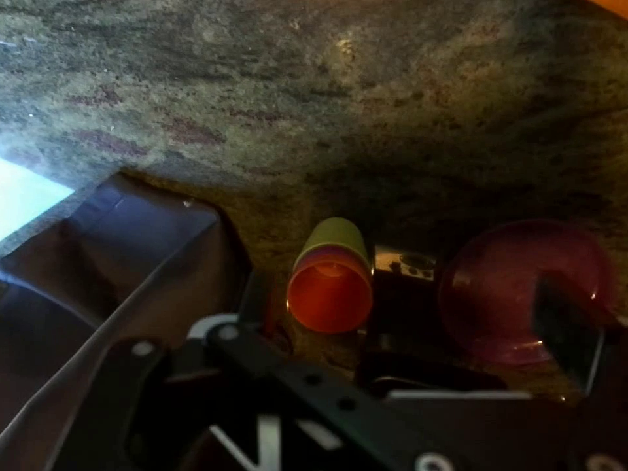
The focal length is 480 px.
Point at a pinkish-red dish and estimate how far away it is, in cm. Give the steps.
Position in the image: (500, 282)
Edge pixels: (456, 343), (592, 234)
Apparent size = √((592 − 456)² + (343 − 234)²) = 174 px
Actual size ≈ 18.7 cm
Depth = focal length × actual size ÷ apparent size = 480 × 18.7 ÷ 174 = 51.6 cm
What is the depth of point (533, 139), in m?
0.47
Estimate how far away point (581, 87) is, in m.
0.45
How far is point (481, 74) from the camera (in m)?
0.45
